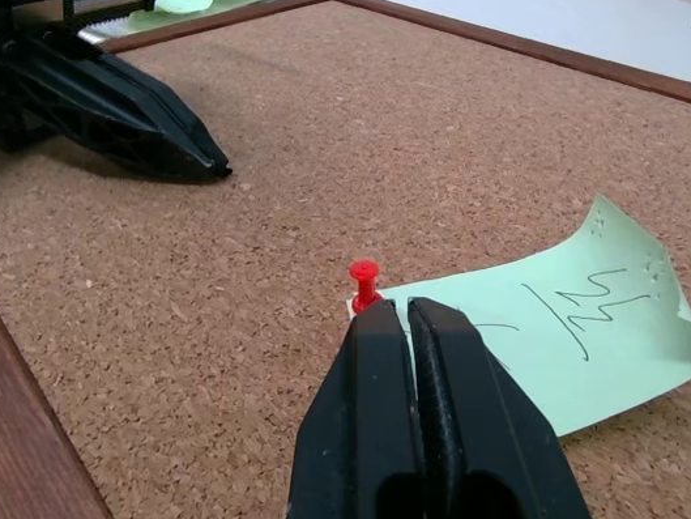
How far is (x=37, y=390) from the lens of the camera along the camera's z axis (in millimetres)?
110

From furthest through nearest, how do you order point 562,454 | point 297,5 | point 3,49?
point 297,5, point 3,49, point 562,454

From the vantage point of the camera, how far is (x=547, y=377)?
4.22 inches

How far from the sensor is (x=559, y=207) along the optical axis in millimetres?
161

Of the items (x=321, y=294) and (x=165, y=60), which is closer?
(x=321, y=294)

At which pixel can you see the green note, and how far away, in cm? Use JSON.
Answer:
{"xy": [564, 327], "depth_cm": 11.8}

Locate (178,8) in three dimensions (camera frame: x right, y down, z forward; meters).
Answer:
(-0.114, -0.172, 0.354)

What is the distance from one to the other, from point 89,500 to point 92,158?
134mm

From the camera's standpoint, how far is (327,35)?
0.293m

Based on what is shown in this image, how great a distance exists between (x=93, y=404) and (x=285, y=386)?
4.1cm

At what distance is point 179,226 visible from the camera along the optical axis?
156 mm

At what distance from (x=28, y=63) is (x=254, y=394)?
5.24 inches

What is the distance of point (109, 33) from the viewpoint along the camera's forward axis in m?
0.315

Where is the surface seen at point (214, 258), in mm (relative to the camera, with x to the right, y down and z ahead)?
(-36, 0, 144)

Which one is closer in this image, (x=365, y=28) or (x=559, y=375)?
(x=559, y=375)

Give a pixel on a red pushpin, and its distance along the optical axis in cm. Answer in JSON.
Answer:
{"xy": [365, 279], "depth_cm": 12.0}

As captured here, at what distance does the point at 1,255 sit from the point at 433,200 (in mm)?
128

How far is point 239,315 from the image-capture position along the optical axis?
0.417ft

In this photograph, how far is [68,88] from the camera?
0.163 metres
